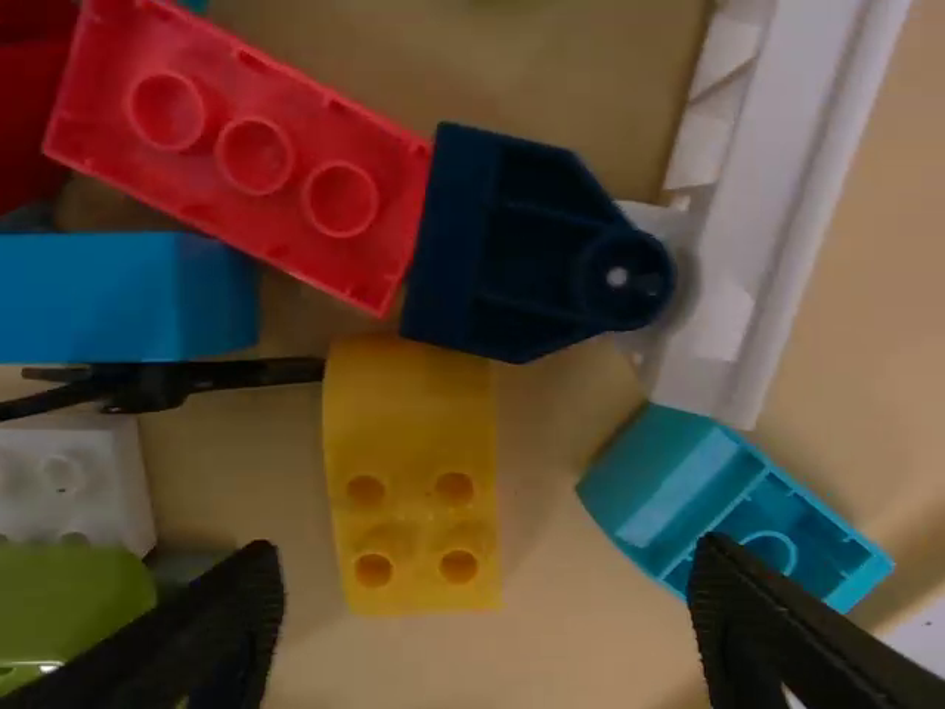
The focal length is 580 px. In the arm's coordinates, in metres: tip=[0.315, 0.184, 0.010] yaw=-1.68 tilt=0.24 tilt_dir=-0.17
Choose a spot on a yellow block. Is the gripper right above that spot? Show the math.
Yellow block: at (415, 486)
Where the gripper would land: (486, 522)
Offset right in the picture ≈ -0.014 m
Offset up in the picture ≈ 0.009 m
Picture right, in the arm's axes = (cos(yaw), sin(yaw)) = (cos(-1.68), sin(-1.68)) = (-0.109, -0.994)
Picture up, in the arm's axes = (-sin(yaw), cos(yaw)) = (0.994, -0.109)
Move = offset right * picture right + offset up * picture up = -0.014 * (-0.109, -0.994) + 0.009 * (0.994, -0.109) = (0.010, 0.013) m
Goal = tip + move = (0.315, 0.184) + (0.010, 0.013) = (0.325, 0.197) m
Length of the move = sqrt(0.010^2 + 0.013^2) = 0.016 m
Lined up (within 0.02 m)? 0.016 < 0.02, so yes
